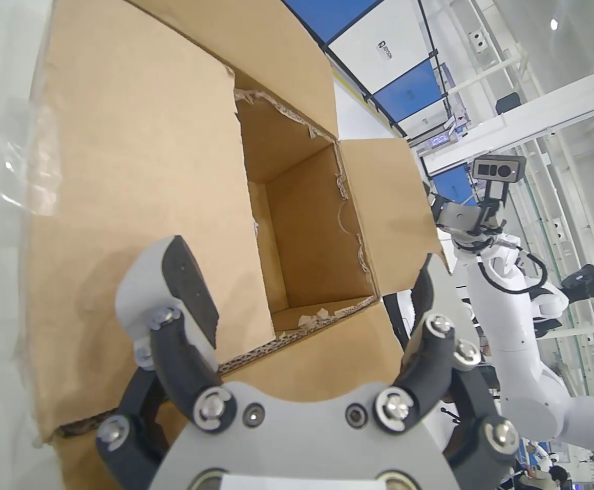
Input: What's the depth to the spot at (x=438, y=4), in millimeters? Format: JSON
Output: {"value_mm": 4438}
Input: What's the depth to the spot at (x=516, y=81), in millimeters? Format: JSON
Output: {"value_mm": 5190}
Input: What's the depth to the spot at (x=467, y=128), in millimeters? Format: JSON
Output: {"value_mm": 5715}
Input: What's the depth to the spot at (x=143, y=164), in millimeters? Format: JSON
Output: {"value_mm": 130}
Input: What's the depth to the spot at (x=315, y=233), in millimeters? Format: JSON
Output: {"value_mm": 373}
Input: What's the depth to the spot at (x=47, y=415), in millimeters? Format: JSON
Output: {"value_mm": 81}
